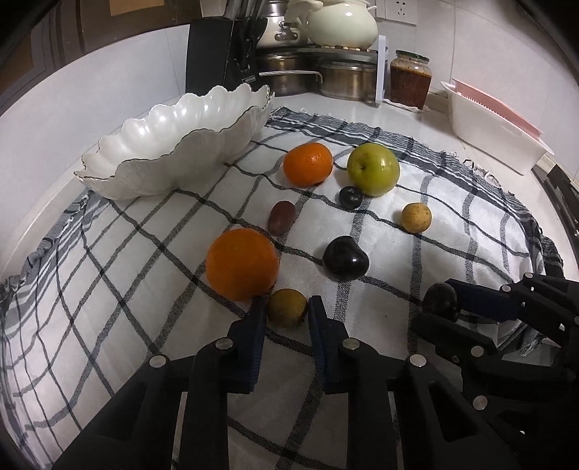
(1) Which has the larger distance to the camera, the spot at pixel (443, 113) or the spot at pixel (207, 371)?
Solution: My answer is the spot at pixel (443, 113).
(2) camera to the spot at pixel (384, 177) distance pls
Give it in centimeters.
Solution: It's roughly 16.7 centimeters from the lens.
(3) Who's closer to the camera, the spot at pixel (109, 235) or the spot at pixel (137, 182)?
Solution: The spot at pixel (137, 182) is the nearer one.
(4) Guess how far the spot at pixel (132, 193) is from the lens. Give it in centimeters.
Solution: Somewhere near 18.2 centimeters.
(5) how far is it the spot at pixel (384, 177) to the spot at pixel (207, 371)
Give it in centimeters.
Solution: That's roughly 18.0 centimeters.
(6) Report the depth value at the spot at pixel (168, 207). Give it in centimeters.
Solution: About 20.6 centimeters from the camera.
(7) The spot at pixel (109, 235) from the spot at pixel (168, 207), distance (centimeters)?
Solution: roughly 8.1 centimeters
(8) Give me the direct distance from the spot at pixel (137, 182) to the spot at pixel (132, 193). Give it in centimeters.
Solution: The distance is about 2.8 centimeters.
